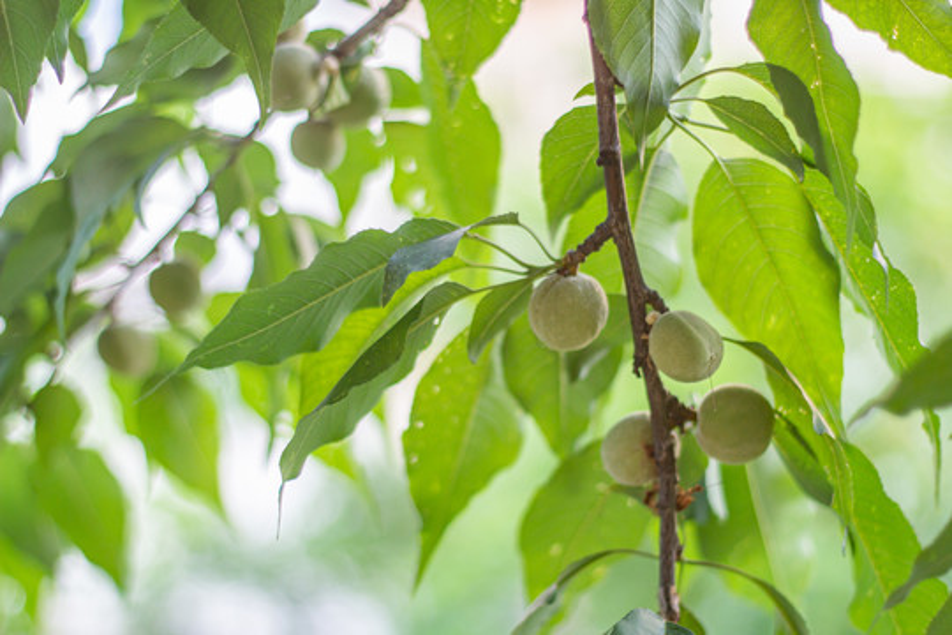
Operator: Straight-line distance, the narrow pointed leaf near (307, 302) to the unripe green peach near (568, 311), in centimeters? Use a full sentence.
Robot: The Euclidean distance from the narrow pointed leaf near (307, 302) to the unripe green peach near (568, 311) measures 8.6 centimeters.
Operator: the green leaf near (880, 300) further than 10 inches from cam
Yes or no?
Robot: yes
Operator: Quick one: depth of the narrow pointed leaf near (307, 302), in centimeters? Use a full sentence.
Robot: The camera sees the narrow pointed leaf near (307, 302) at a depth of 50.0 centimeters.
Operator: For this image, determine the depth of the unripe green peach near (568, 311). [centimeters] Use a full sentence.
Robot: The estimated depth of the unripe green peach near (568, 311) from the camera is 49.1 centimeters.
